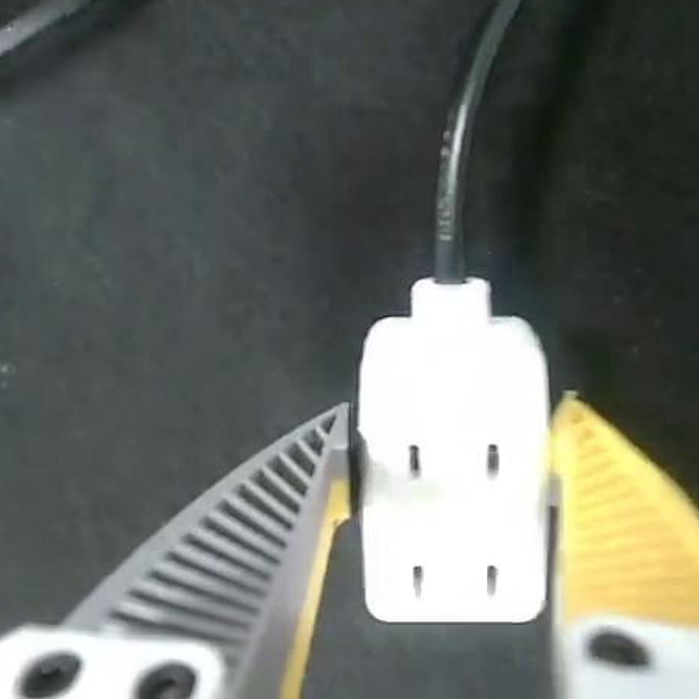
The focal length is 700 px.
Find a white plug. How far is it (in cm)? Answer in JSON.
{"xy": [452, 382], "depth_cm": 10.6}
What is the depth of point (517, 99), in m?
0.120
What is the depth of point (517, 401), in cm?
10.5
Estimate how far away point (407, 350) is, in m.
0.108
